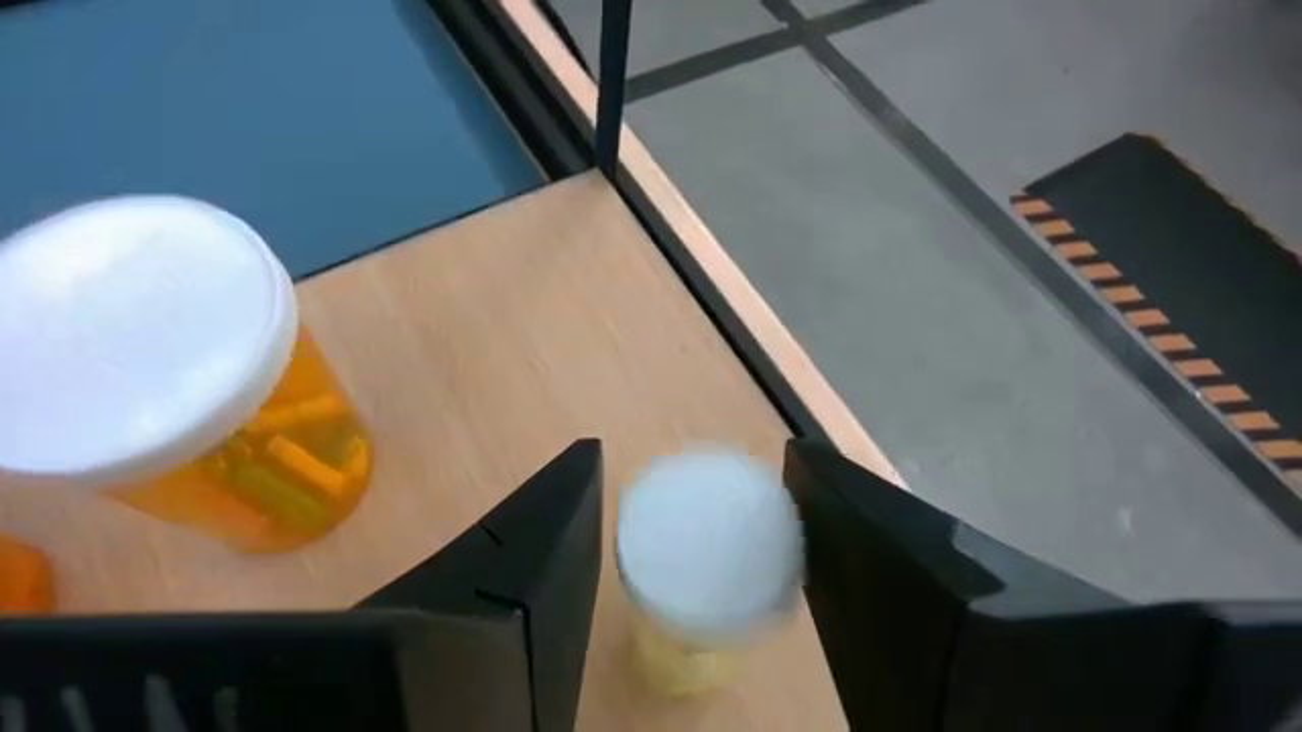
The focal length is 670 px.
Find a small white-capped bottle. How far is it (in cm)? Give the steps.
Pixel: (702, 547)
Endpoints: (625, 585), (805, 550)
Size in the image = √((805 - 625)² + (585 - 550)²) = 183 px
Real size ≈ 2.5 cm
Distance from the camera = focal length · real size / size in the image = 670 · 2.5 / 183 = 9.2 cm
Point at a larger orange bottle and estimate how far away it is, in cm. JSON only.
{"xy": [143, 367], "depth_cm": 9.1}
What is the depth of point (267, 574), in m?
0.14
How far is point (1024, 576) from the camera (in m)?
0.06
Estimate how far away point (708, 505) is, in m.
0.10
